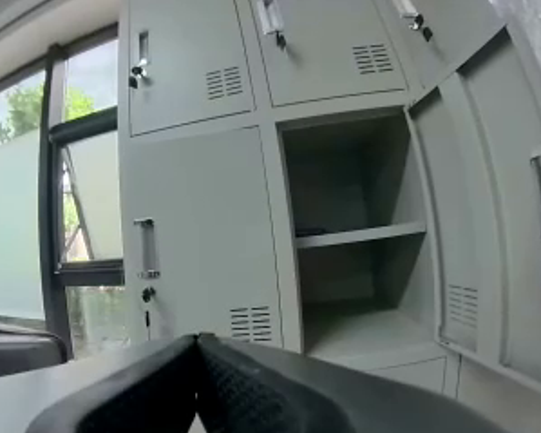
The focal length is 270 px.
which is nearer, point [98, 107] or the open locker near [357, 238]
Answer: the open locker near [357, 238]
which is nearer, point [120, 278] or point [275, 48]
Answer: point [275, 48]
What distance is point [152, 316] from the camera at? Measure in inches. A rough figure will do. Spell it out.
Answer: seventeen inches
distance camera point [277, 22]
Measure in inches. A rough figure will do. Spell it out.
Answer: nineteen inches
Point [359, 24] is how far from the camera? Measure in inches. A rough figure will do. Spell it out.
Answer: nineteen inches
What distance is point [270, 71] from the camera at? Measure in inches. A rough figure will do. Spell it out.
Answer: nineteen inches
